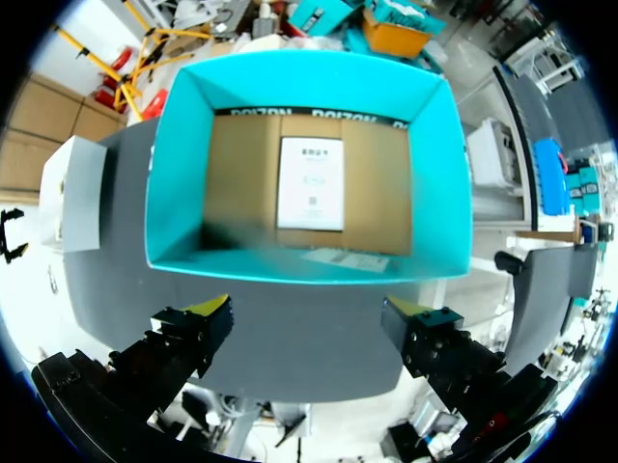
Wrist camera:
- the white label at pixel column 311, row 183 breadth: 11.4 cm
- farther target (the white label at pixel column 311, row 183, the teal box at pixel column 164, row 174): The white label
